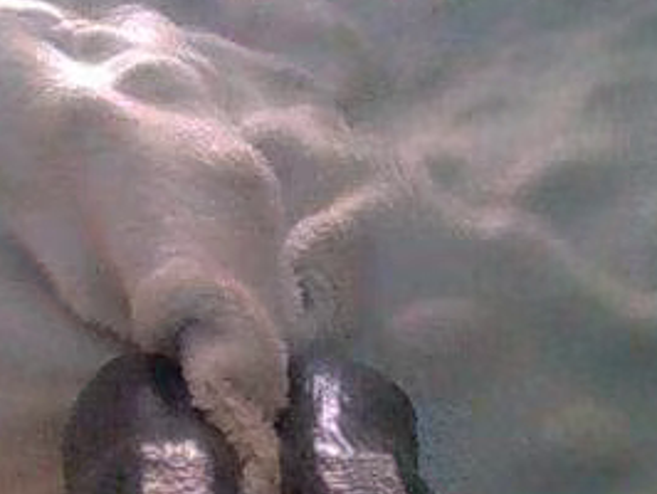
Pixel 342,482 — depth? Report lengths in millimeters. A rough figure will do. Say it as you would aloud.
Seventy-one millimetres.
In terms of depth, which comes first from the camera: pixel 594,38 or pixel 384,418?
Pixel 384,418.
How far away does pixel 102,297 sit from the point where this was shot? Report lengths in millimeters. A rough figure will do. Say it as you would aloud.
One hundred one millimetres.
For pixel 463,156 and pixel 25,369, whose distance to the camera is larger?
Pixel 463,156.
Give the depth of pixel 38,77 relative to the camera. Report lengths in millimeters. A rough figure will do. Say it as you would aloud.
One hundred sixteen millimetres.
Work out how far pixel 25,369 is from pixel 384,418. Report lengths in millimeters. A rough figure will do. Say it as you would aloud.
Forty-two millimetres.
Next, the distance between pixel 594,38 and pixel 102,297. Report lengths in millimeters. A rough figure will do. Say it as you would aloud.
Seventy-nine millimetres.
